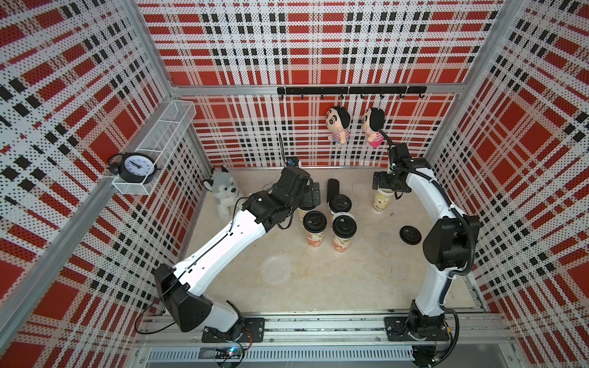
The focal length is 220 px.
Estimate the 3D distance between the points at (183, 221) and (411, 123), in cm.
115.9
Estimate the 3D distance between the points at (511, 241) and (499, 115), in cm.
43.1
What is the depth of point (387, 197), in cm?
95.0
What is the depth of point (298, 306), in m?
0.803
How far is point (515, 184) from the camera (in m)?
0.724
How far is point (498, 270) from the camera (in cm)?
79.5
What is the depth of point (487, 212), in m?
0.833
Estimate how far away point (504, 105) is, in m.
0.760
